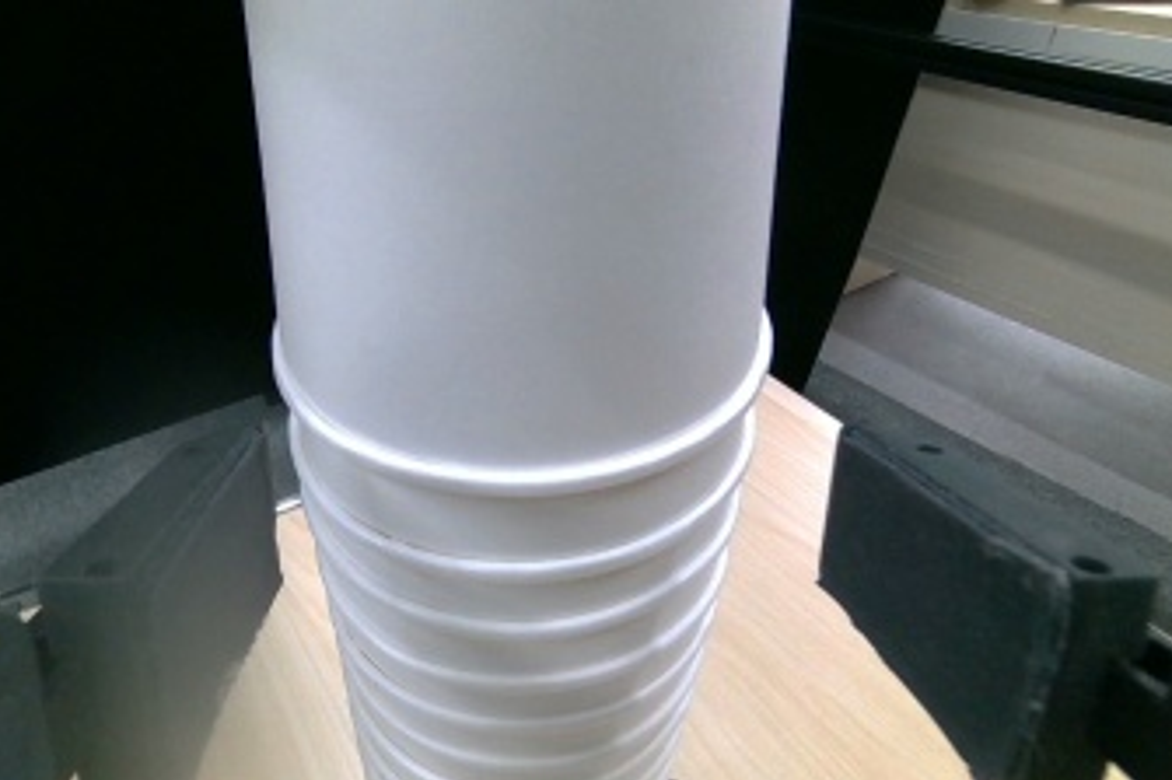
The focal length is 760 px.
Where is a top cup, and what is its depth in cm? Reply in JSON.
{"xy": [523, 148], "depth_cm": 8.3}
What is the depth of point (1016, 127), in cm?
122.7
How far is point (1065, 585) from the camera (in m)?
0.065
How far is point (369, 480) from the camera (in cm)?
11.3
